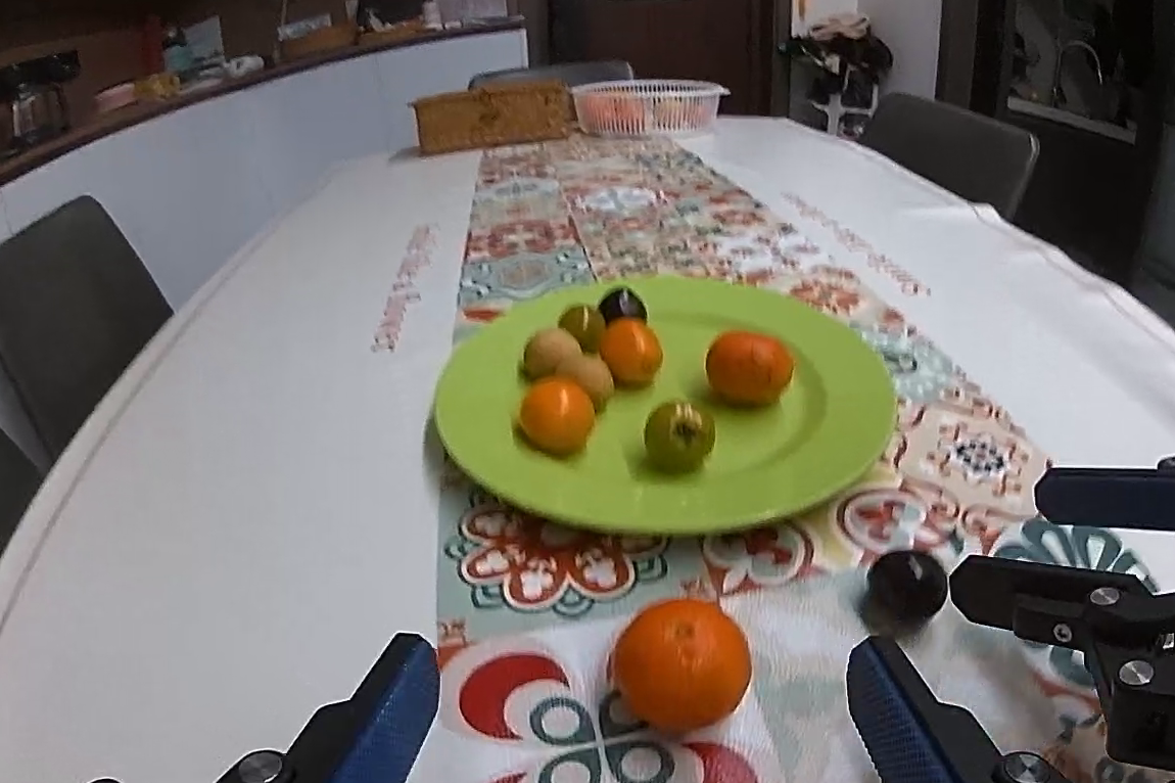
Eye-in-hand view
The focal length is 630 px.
If one person said the dark fruit seen at (907, 586) is left of the big tangerine seen at (680, 664) and another said the big tangerine seen at (680, 664) is left of the dark fruit seen at (907, 586), which claim would be right, the first claim or the second claim?
Options: the second claim | the first claim
the second claim
Which edge should a side-to-side scan start from, right or left, if the big tangerine seen at (680, 664) is meant to come ahead of the dark fruit seen at (907, 586)?
Options: left | right
left
Suppose the green plate seen at (783, 457) gets nudged to the right in the picture; would it end up more centred?
Options: no | yes
no
